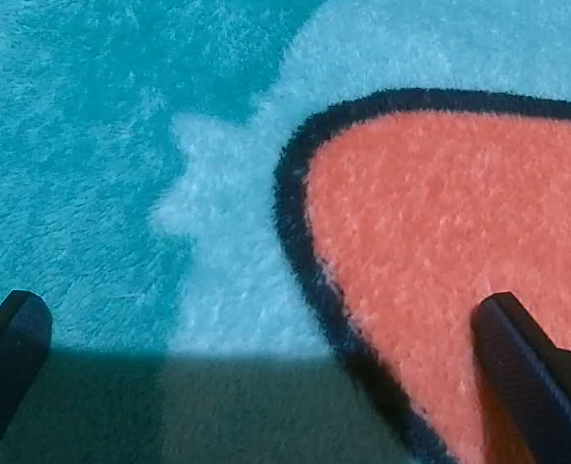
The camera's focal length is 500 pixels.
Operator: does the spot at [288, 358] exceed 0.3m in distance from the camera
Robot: no
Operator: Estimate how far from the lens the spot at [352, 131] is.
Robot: ~0.136m
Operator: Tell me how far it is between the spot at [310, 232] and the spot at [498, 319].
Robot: ~0.049m
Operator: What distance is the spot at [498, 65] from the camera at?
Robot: ~0.150m
